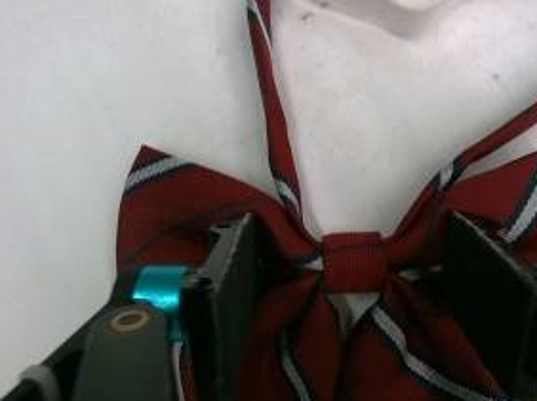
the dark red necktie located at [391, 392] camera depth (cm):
8.7
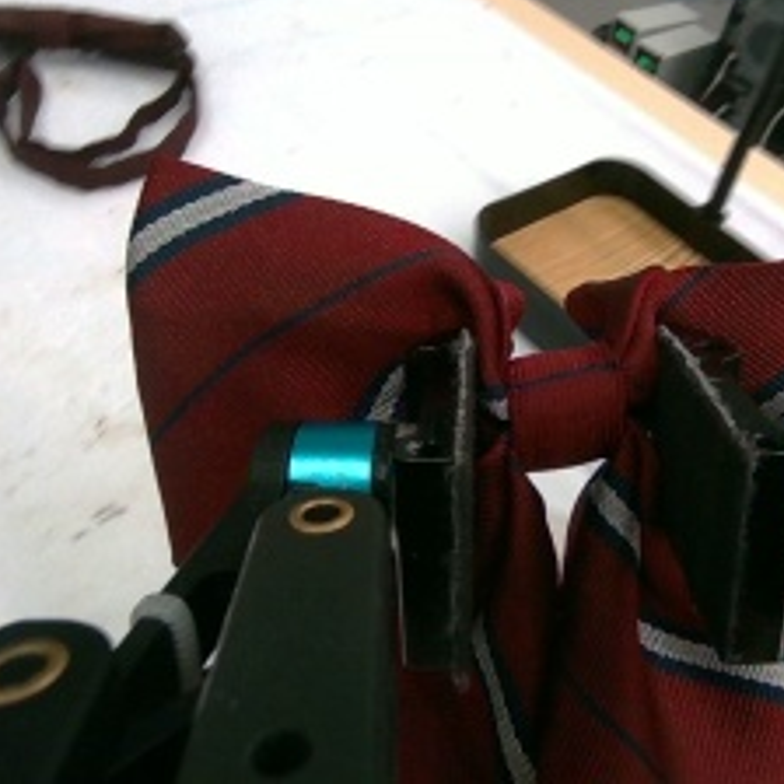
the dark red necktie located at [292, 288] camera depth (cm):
9.8
